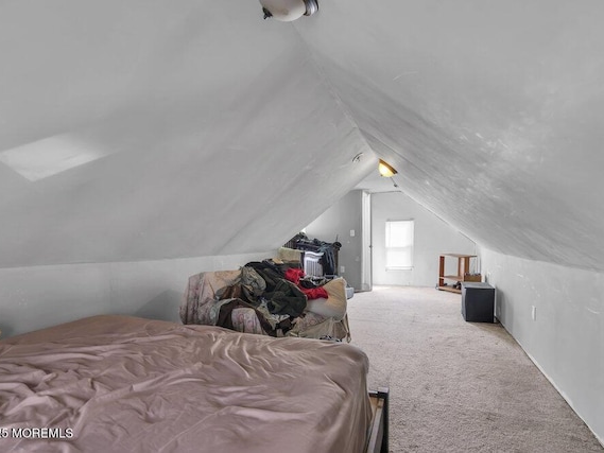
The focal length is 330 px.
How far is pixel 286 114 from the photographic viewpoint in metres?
2.24

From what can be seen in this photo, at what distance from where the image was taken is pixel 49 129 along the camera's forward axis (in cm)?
137

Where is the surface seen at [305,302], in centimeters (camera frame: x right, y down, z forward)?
(3, 67, 287)

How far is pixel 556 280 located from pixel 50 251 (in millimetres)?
3610

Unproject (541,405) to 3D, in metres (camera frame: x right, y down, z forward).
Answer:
(1.72, 1.29, 2.32)

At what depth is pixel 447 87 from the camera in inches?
45.2

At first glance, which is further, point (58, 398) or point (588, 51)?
point (58, 398)

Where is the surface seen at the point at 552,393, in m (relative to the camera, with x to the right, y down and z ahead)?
(1.93, 1.29, 2.49)

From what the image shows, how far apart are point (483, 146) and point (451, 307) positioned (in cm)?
465

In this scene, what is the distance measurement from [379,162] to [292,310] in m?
2.20

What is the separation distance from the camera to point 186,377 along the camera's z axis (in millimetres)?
1314

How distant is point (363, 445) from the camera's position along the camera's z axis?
1279 millimetres

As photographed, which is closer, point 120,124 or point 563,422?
point 120,124

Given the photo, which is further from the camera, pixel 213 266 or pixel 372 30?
pixel 213 266

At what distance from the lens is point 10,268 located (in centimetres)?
196

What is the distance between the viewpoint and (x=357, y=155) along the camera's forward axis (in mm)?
3634

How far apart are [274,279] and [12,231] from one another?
1881 mm

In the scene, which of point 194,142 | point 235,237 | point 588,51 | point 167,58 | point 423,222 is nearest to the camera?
point 588,51

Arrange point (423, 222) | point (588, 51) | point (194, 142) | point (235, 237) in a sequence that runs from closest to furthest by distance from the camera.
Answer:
point (588, 51)
point (194, 142)
point (235, 237)
point (423, 222)

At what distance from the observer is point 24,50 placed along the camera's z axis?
109 centimetres

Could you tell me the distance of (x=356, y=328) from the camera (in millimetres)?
4253

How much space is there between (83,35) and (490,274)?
5.59 meters

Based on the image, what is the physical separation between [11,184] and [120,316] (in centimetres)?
108
